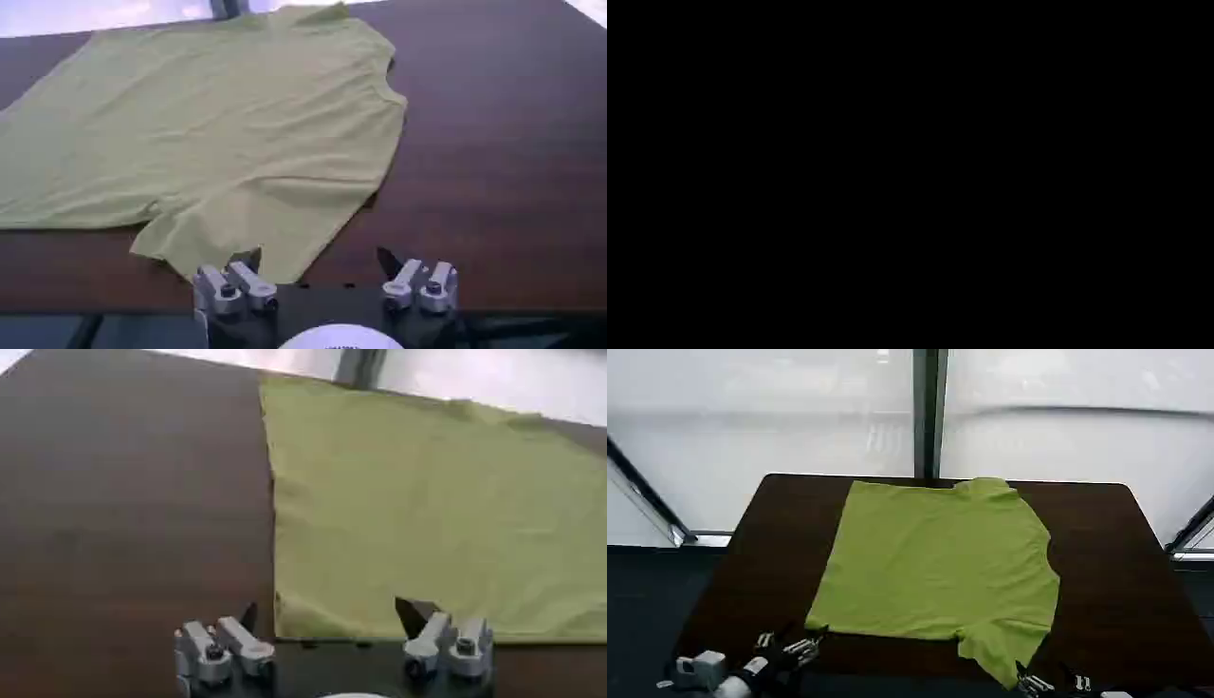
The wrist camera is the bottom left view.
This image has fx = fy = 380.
### is pixel (399, 566) further away than 0.79 meters from cam
[A] No
[B] Yes
A

### How far away does pixel (567, 602) sit from the point where this was shot?
[A] 0.118 meters
[B] 0.199 meters
[C] 0.562 meters
[D] 0.334 meters
D

### Next: depth of pixel (476, 444) minus depth of the shirt located at (452, 511).
[A] 0.142 meters
[B] 0.204 meters
[C] 0.098 meters
[D] 0.295 meters
A

### Check: pixel (563, 499) nearer than 0.8 meters to camera?
[A] Yes
[B] No
A

### Say which is nearer to the lens: pixel (131, 612) or pixel (262, 359).
[A] pixel (131, 612)
[B] pixel (262, 359)
A

